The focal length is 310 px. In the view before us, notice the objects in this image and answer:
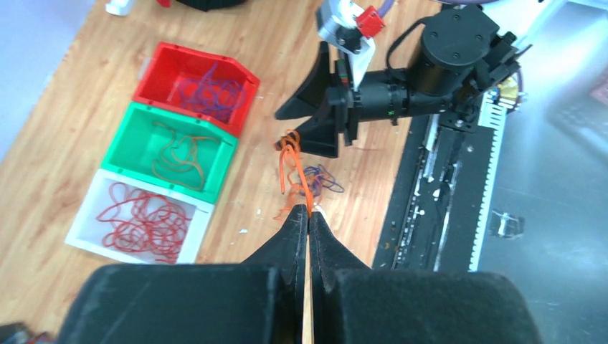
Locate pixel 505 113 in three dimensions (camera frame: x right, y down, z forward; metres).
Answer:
(0.371, -0.116, 0.579)

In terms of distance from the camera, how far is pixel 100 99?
599 mm

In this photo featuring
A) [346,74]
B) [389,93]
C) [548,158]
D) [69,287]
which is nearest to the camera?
[346,74]

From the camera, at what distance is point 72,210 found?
21.58 inches

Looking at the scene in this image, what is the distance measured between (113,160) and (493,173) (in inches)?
25.54

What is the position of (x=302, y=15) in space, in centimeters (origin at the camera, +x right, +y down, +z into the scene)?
(-1.4, -33.2, 63.9)

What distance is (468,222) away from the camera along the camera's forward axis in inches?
20.91

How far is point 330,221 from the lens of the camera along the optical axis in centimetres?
53.8

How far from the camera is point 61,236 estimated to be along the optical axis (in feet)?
1.762

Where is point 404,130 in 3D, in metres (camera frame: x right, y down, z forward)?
(0.178, -0.084, 0.576)

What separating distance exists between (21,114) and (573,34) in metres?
1.094

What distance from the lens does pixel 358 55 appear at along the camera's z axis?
0.291m

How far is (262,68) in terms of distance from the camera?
0.611 m

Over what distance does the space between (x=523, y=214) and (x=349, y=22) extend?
0.474 meters

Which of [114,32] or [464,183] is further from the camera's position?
[114,32]

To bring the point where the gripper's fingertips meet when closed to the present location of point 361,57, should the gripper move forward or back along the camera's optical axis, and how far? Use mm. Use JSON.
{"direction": "forward", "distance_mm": 144}

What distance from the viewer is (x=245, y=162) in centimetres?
56.6

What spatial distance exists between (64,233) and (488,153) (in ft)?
2.526

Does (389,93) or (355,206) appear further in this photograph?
(355,206)

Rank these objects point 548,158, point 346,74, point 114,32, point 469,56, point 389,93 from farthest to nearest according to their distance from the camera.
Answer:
point 114,32, point 548,158, point 389,93, point 346,74, point 469,56

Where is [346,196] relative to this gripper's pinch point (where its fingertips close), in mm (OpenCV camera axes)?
(66, 18, 399)

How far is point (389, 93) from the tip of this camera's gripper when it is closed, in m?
0.227

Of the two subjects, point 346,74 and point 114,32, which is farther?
point 114,32

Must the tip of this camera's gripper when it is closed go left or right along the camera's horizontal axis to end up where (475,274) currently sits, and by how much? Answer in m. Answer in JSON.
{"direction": "right", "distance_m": 0.019}

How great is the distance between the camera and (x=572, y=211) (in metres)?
0.533

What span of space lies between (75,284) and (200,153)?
303 millimetres

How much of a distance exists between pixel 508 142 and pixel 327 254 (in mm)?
606
